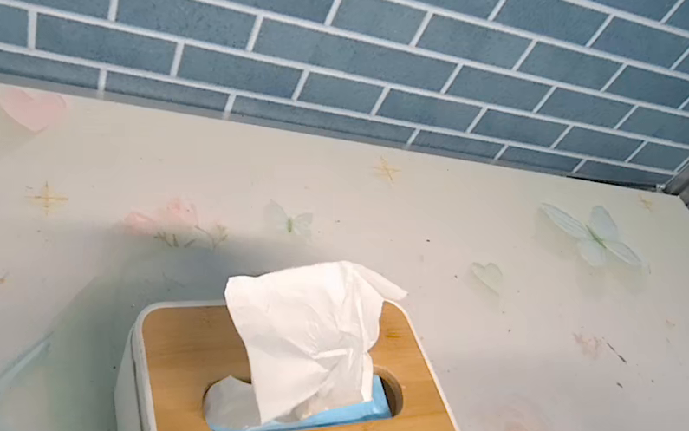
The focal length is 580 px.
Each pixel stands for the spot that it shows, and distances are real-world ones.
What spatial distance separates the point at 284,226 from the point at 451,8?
25.0cm

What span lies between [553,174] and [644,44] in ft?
0.508

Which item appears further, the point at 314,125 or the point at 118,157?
the point at 314,125

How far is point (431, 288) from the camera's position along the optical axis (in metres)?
0.515

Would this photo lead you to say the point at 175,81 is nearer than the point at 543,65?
Yes

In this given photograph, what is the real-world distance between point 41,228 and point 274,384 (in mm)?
242

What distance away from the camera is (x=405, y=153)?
626 millimetres

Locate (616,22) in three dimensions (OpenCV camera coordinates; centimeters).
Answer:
(26.2, -17.8, 62.6)

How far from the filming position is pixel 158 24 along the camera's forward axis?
490 mm

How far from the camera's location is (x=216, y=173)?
48.5 cm

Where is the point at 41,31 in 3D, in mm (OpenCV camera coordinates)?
(-260, -147, 466)

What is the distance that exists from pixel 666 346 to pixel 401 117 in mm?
330

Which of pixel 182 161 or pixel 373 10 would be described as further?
pixel 373 10

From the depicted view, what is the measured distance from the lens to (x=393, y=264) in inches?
20.20

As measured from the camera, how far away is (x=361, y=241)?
0.514m

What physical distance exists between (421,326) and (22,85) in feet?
1.286

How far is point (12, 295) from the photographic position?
1.118ft

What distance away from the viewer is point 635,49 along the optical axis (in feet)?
2.167

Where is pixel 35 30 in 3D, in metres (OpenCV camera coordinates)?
(-0.264, -0.147, 0.463)

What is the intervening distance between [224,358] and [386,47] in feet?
1.192

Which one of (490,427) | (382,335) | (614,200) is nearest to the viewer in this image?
(382,335)

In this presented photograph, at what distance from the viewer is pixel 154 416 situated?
0.266m

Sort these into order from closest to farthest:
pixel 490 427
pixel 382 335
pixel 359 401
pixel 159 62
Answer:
pixel 359 401
pixel 382 335
pixel 490 427
pixel 159 62
